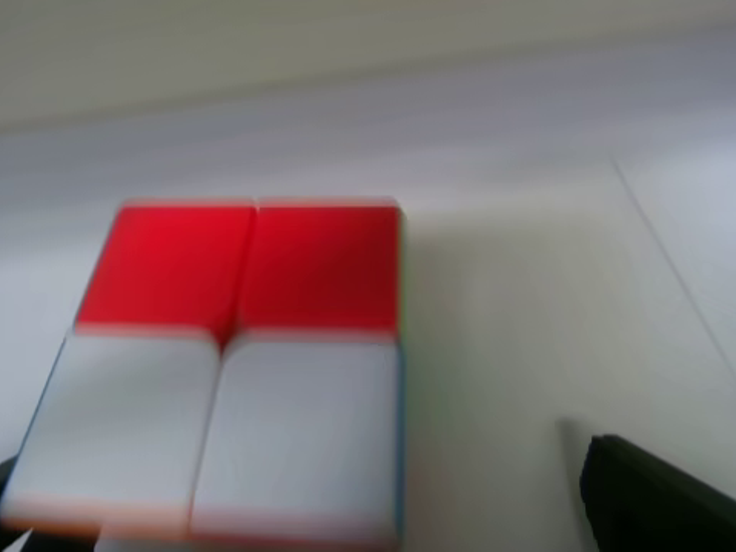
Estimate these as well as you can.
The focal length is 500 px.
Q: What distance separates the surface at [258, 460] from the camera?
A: I'd say 7.3 centimetres.
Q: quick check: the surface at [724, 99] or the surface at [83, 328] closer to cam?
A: I'd say the surface at [83, 328].
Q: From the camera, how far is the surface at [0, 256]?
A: Its depth is about 15.4 centimetres.
